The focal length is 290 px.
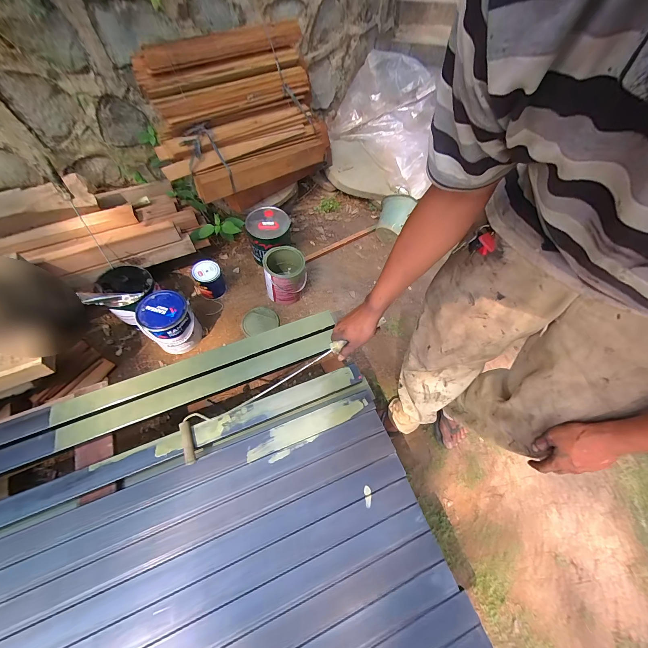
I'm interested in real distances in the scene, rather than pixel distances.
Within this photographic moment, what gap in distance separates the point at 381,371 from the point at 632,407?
742mm

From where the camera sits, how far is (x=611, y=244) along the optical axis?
22.4cm

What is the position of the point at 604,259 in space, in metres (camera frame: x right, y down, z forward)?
(0.238, -0.055, 0.242)

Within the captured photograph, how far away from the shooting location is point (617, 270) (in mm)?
237

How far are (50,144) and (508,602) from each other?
7.243 ft

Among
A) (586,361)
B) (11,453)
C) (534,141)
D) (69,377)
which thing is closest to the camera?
(534,141)

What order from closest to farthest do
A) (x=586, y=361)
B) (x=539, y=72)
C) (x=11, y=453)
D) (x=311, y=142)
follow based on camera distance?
(x=539, y=72), (x=586, y=361), (x=11, y=453), (x=311, y=142)

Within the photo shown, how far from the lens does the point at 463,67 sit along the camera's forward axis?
8.34 inches

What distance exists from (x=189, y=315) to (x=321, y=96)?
4.907ft

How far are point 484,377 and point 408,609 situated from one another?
0.539 meters

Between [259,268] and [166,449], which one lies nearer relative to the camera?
[166,449]

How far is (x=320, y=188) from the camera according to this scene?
158.8 cm

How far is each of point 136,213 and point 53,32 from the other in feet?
1.804

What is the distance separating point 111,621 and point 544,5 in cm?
102.7

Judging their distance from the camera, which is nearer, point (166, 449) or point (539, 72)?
point (539, 72)

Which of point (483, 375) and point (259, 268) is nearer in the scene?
point (483, 375)

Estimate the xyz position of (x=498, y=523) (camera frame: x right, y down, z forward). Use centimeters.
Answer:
(56.0, 63.9, 91.3)

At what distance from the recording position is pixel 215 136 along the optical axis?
3.663 feet

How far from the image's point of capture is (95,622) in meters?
0.567

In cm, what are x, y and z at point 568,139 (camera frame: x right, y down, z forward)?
(16.9, -12.8, 19.8)

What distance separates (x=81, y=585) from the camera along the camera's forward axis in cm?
59.2

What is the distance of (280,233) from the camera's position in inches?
47.74

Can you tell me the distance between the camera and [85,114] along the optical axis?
1098mm
